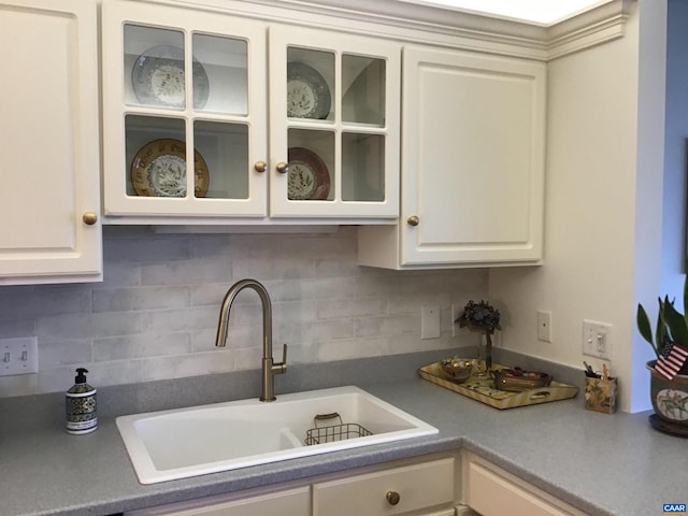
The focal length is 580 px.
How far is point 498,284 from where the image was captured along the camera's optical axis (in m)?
2.31

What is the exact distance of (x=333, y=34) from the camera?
5.66 feet

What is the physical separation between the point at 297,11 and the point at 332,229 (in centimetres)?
71

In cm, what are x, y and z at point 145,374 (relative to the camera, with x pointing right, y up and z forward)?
(-61, -36, 181)

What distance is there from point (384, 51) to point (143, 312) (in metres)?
1.09

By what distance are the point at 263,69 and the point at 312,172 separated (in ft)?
1.06

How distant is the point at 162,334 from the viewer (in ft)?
5.99

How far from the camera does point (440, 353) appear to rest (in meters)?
2.27

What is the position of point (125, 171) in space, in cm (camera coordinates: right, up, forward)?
(-56, 22, 150)

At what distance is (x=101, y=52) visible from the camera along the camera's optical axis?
146cm

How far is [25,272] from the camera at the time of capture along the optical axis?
1394 mm

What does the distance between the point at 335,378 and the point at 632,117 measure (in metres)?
1.27

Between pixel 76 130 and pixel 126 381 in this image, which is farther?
pixel 126 381

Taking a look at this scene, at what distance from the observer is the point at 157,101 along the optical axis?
155 cm

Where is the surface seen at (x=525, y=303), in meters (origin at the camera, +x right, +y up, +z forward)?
(0.67, -0.17, 2.18)

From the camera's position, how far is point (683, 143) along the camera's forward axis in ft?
7.66

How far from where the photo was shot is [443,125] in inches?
74.1

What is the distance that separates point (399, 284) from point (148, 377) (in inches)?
36.9

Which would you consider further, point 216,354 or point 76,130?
point 216,354

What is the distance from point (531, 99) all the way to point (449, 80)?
34 cm

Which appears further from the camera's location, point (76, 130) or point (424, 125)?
point (424, 125)
